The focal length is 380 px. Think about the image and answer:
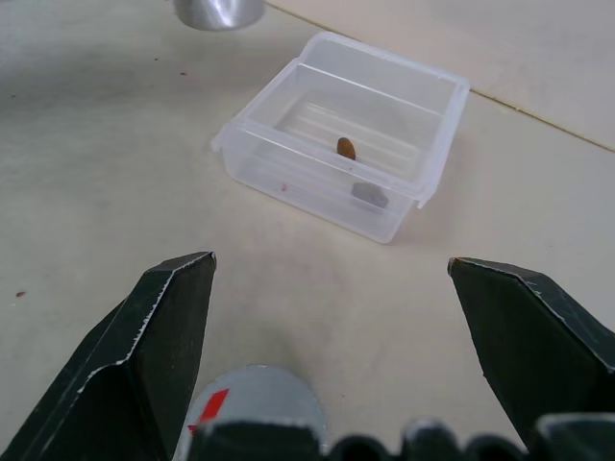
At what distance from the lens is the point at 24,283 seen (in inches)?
6.41

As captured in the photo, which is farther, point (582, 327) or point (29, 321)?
point (29, 321)

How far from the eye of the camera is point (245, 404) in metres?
0.138

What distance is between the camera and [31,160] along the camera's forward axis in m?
0.203

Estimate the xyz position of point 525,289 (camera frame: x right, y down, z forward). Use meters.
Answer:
(0.042, 0.011, 0.071)

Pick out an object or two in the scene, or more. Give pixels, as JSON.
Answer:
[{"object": "small grey lid", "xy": [253, 411]}]

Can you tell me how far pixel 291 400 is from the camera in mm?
145

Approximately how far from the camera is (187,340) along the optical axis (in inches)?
3.14

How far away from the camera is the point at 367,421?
0.478ft

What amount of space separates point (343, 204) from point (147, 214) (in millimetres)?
100

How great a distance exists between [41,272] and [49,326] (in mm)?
27

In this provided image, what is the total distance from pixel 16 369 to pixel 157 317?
0.119 m

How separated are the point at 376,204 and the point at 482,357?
0.104 m

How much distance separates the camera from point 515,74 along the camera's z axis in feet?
1.073

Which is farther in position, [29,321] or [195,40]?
[195,40]

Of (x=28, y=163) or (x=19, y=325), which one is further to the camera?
(x=28, y=163)

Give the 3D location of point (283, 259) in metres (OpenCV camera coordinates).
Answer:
(-0.009, 0.015, 0.188)

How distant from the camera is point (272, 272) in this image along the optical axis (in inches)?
7.20
